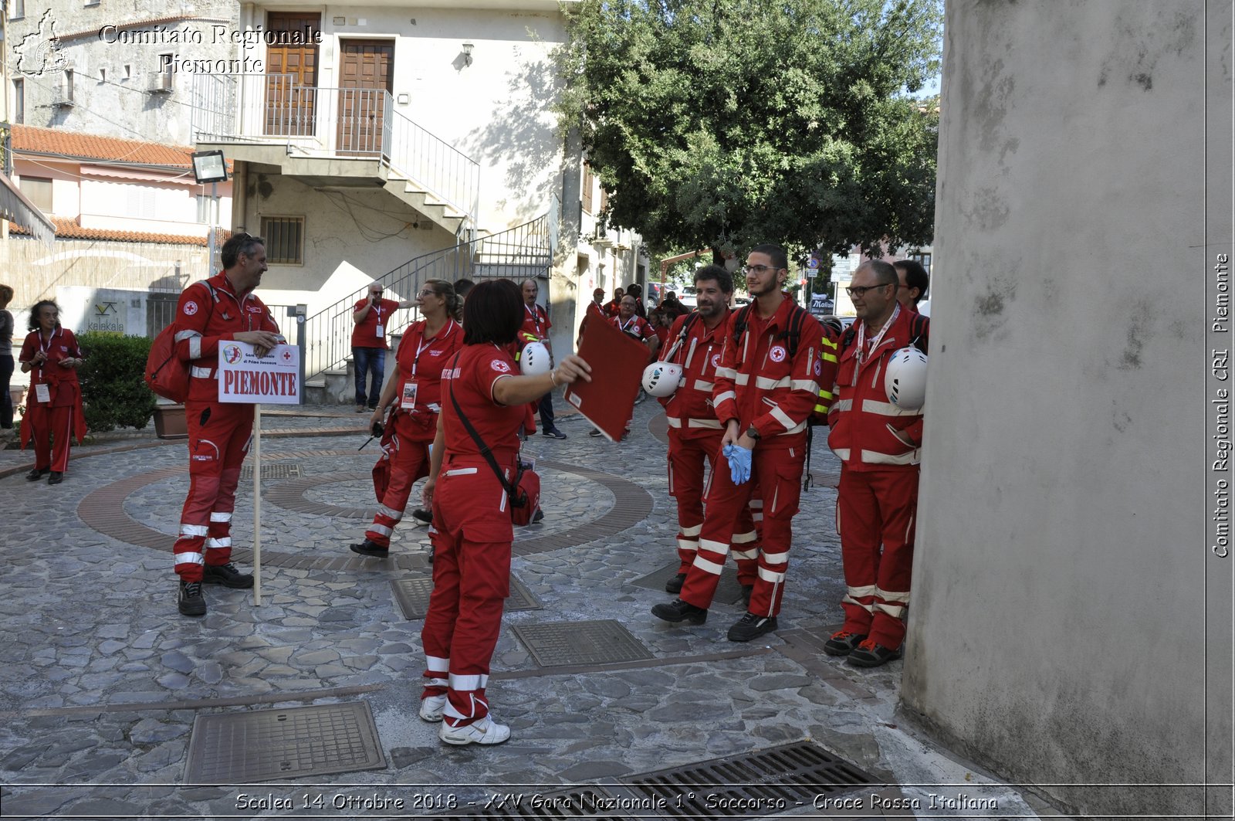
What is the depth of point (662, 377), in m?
5.914
